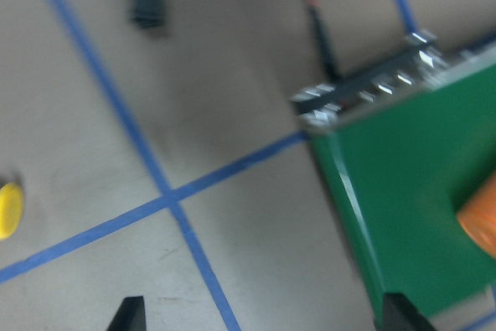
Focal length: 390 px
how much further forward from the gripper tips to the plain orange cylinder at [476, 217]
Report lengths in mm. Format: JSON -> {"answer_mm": 110}
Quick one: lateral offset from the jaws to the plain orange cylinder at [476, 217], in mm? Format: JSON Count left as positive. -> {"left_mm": -156}
